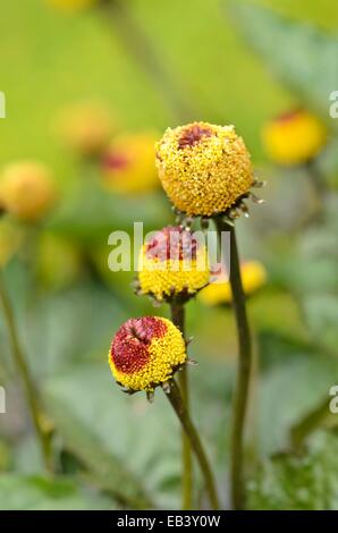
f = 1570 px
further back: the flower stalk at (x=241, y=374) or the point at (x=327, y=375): the point at (x=327, y=375)
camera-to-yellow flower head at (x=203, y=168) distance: 25.6 centimeters
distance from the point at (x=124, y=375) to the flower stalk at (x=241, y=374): 3.2 centimeters
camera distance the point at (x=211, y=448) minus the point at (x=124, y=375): 6.6 centimeters
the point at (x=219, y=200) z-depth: 25.9 centimeters
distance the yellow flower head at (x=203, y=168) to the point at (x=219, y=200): 0.6 centimeters
